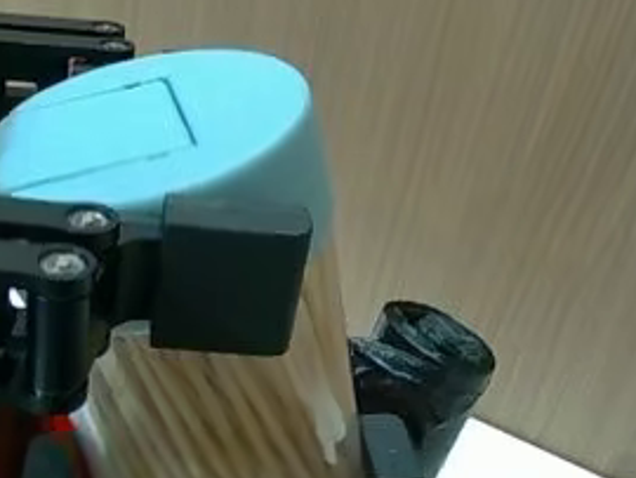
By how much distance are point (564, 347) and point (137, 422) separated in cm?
45.4

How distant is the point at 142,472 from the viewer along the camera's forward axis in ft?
0.439

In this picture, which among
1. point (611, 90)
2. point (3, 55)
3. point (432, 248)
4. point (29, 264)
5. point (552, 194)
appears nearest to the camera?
point (29, 264)

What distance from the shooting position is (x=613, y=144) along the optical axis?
492 mm

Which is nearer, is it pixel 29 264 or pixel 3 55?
pixel 29 264

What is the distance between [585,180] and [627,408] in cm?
13.8

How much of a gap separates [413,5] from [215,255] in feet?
1.387

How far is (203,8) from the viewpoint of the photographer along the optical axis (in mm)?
551

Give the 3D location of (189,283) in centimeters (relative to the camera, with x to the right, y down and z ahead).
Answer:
(-1.5, 0.5, 10.4)

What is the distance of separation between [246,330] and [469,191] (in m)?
0.437

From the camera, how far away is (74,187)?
0.108 meters

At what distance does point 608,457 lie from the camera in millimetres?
572

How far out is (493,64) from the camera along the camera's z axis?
0.498 metres

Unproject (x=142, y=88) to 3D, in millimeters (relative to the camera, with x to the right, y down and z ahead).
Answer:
(-25, -21, 127)

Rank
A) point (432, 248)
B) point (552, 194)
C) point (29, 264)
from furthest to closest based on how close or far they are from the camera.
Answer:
point (432, 248) > point (552, 194) > point (29, 264)

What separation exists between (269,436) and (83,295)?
44 mm

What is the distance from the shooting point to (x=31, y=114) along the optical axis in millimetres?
124

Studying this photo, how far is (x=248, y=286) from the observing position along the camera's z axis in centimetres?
10.5

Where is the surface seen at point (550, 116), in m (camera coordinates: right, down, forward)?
(0.119, -0.065, 0.499)

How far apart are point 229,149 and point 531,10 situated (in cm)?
40.1

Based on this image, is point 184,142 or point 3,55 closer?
point 184,142

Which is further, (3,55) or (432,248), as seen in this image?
(432,248)

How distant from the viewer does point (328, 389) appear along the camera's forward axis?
0.140 meters
